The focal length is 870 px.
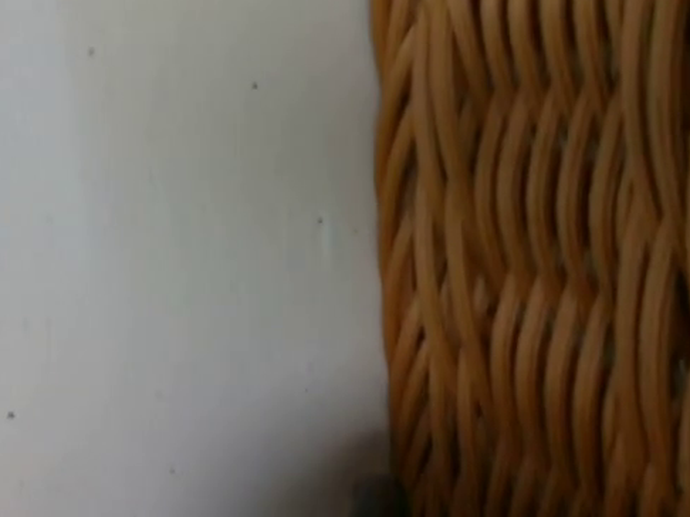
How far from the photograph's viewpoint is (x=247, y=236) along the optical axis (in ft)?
0.411

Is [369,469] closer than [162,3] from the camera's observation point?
No

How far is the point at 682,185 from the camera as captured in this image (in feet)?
0.330

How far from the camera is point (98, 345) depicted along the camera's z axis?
0.110 m

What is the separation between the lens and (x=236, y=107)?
122 millimetres

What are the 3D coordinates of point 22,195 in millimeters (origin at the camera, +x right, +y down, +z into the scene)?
(-37, -7, 101)

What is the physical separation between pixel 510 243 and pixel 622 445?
0.029 m

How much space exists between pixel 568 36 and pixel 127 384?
0.233 feet

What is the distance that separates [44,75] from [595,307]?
0.072 meters

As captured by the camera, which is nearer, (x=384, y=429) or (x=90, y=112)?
(x=90, y=112)

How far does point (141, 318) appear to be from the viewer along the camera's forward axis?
0.373ft

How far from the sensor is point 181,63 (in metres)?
0.115

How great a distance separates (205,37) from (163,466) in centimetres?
5.8

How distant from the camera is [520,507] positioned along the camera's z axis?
0.121 meters

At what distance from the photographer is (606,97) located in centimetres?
10.6

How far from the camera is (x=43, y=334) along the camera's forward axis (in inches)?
4.10

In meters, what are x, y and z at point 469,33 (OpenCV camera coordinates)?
(0.016, -0.030, 0.117)

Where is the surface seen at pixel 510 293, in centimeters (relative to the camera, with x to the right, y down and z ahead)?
(2.2, 0.5, 11.8)

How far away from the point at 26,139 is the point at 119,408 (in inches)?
1.42

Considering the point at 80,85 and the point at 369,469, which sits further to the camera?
the point at 369,469

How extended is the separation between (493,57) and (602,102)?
17 millimetres
